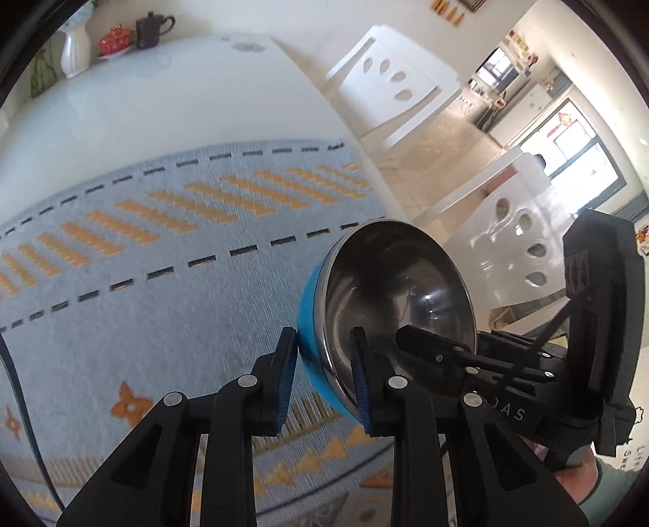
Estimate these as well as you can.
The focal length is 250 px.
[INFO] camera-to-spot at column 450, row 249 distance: 52.9 centimetres
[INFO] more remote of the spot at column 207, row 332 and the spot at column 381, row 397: the spot at column 207, row 332
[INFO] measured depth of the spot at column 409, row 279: 17.2 centimetres
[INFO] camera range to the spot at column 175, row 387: 15.5 centimetres
